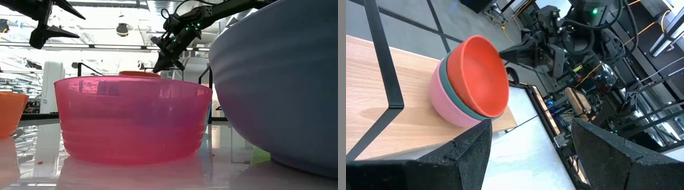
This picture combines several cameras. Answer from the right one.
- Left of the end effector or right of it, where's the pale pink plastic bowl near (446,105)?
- Left
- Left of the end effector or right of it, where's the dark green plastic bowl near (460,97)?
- Left
